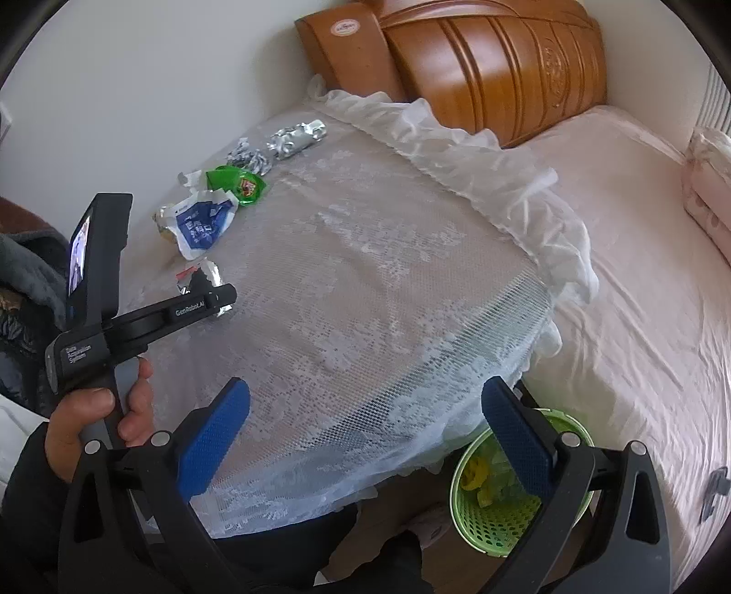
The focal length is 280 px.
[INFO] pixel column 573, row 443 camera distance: 6.0 cm
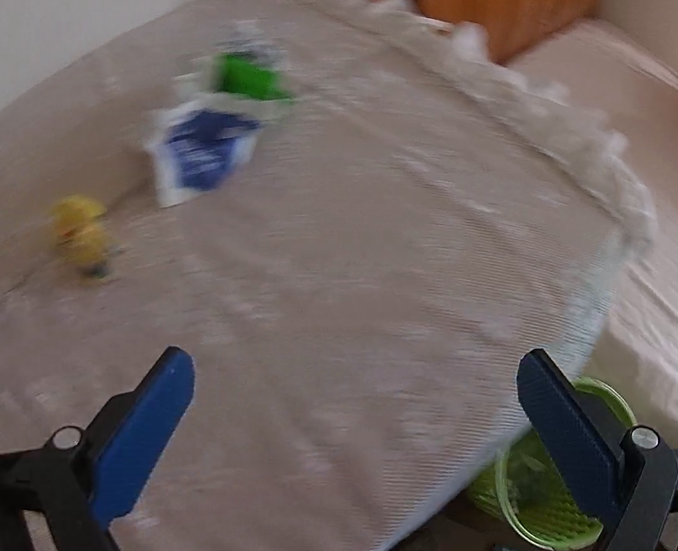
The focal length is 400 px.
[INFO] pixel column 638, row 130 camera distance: 82.5 cm
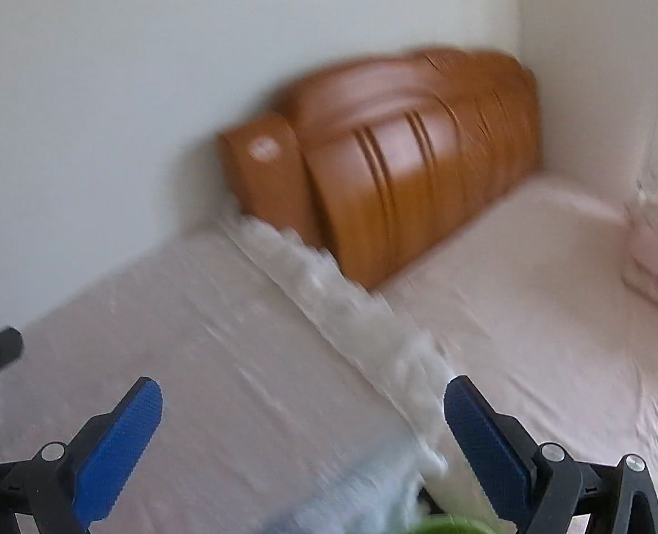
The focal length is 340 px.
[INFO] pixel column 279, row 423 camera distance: 35.1 cm
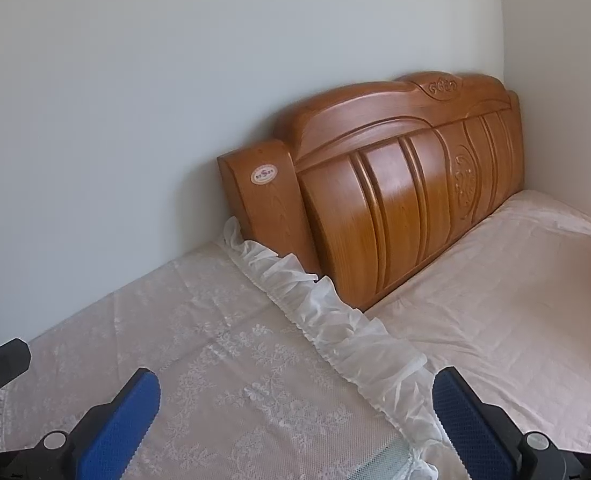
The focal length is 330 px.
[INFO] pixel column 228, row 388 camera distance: 40.9 cm
